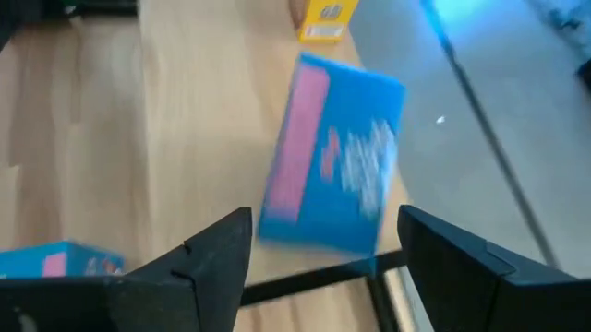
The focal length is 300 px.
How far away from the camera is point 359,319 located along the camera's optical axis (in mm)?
345

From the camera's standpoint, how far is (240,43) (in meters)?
0.272

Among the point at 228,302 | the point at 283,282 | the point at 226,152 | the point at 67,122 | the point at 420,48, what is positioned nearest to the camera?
the point at 228,302

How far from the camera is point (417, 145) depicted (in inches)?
62.39

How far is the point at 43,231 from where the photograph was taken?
0.310 m

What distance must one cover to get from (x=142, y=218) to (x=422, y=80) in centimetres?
179.6

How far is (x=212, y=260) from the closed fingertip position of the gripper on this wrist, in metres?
0.053

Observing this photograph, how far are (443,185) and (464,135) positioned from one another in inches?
14.68

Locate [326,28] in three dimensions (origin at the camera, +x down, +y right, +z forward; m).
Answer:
(-0.130, 0.024, 0.282)

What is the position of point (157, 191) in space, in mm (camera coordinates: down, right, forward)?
(18, -101, 208)

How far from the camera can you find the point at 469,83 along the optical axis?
1845 mm

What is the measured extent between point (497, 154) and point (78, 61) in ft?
6.186

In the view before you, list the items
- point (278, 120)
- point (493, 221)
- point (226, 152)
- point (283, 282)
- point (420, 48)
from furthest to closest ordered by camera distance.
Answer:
point (420, 48) > point (493, 221) > point (278, 120) > point (226, 152) > point (283, 282)

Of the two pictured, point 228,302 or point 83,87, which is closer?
point 228,302

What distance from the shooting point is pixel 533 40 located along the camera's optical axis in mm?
2159

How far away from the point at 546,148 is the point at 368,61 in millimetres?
1172

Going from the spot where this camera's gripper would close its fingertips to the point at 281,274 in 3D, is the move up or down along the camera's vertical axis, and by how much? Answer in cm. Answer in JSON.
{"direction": "down", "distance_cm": 5.7}

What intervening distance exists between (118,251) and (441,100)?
5.956ft

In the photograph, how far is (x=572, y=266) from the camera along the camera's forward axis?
4.831ft

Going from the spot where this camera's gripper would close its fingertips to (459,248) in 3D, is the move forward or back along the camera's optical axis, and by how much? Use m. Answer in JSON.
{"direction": "back", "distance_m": 0.038}

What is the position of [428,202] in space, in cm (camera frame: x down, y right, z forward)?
(18.2, 62.3, 145.7)

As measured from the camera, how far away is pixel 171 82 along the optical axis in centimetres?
24.3

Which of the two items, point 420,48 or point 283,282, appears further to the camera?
point 420,48

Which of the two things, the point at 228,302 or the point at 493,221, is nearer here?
the point at 228,302

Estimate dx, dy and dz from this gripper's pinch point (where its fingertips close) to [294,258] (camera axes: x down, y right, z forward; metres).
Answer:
(0.047, -0.016, 0.102)

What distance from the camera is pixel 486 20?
84.09 inches

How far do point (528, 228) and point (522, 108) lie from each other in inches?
31.06
